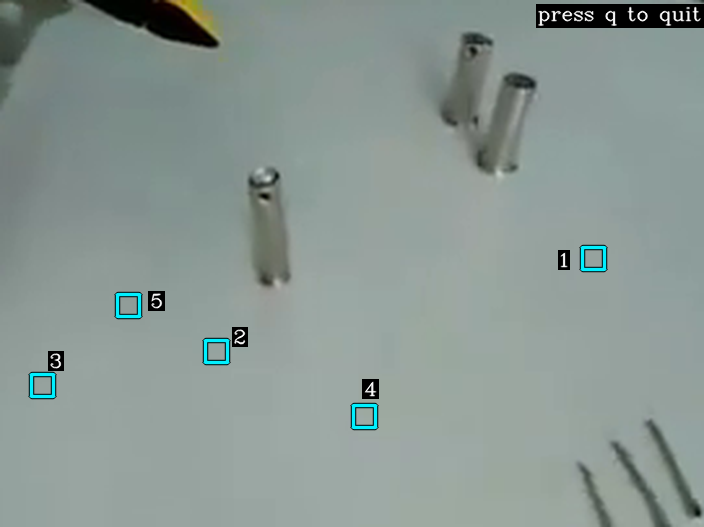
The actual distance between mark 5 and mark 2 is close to 5.5 centimeters.
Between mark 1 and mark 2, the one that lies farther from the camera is mark 1.
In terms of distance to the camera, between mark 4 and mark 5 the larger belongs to mark 5.
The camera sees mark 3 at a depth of 22.4 centimeters.
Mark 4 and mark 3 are 15.0 centimeters apart.
